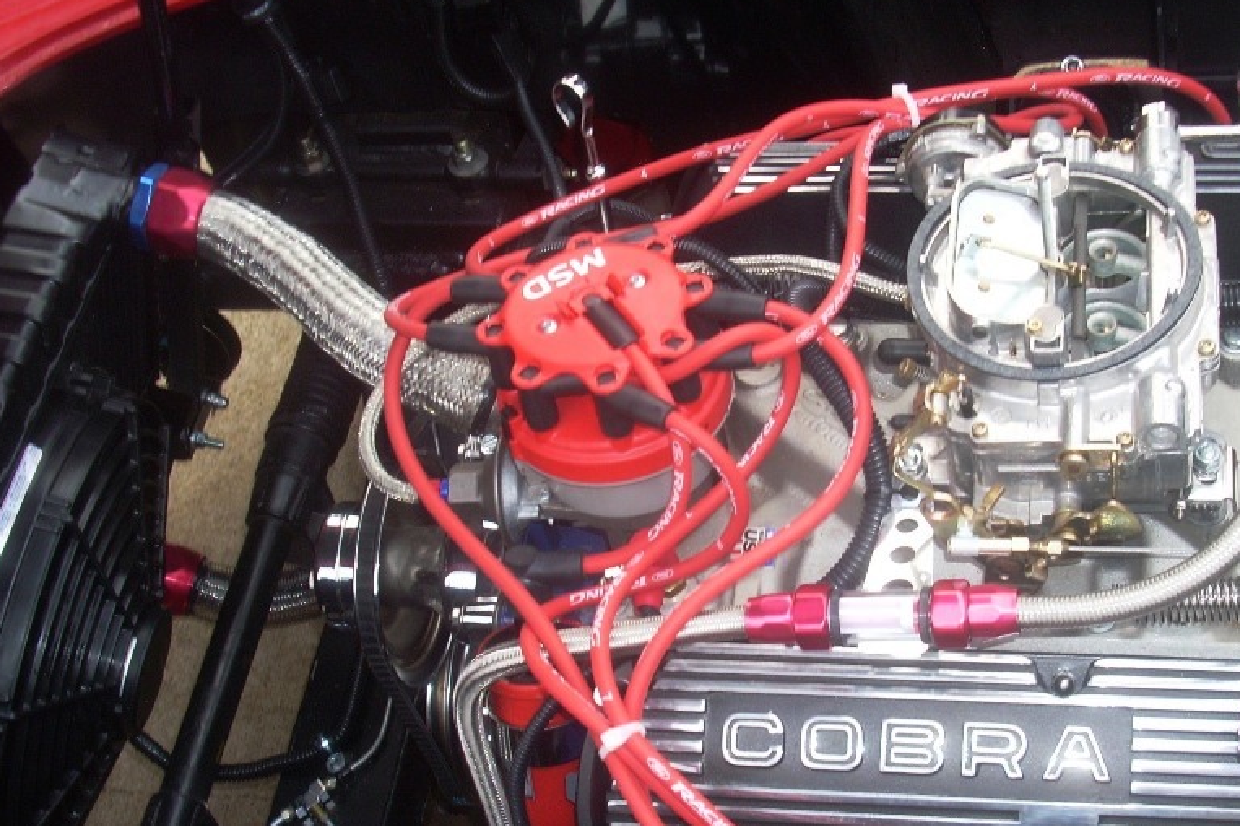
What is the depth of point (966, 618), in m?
0.827
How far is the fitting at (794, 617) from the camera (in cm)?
86.4
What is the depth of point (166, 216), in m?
1.085
